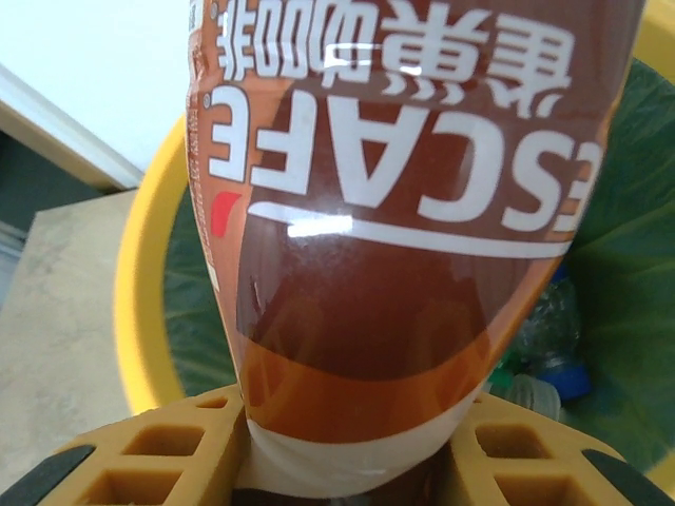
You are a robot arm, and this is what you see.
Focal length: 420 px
Which of the spot at (633,302) or the spot at (634,67) is the shorter distance from the camera? the spot at (634,67)
Which of the spot at (648,84) or the green liner at (622,274) is the shorter distance from the camera? the spot at (648,84)
Which of the spot at (520,432) or the spot at (119,216) is the shorter distance from the camera? the spot at (520,432)
Which of the spot at (580,400) or the spot at (81,287) is the shorter distance from the camera? the spot at (580,400)
The spot at (633,302) to the green liner at (622,274), how far in centimeters? ~1.7 cm
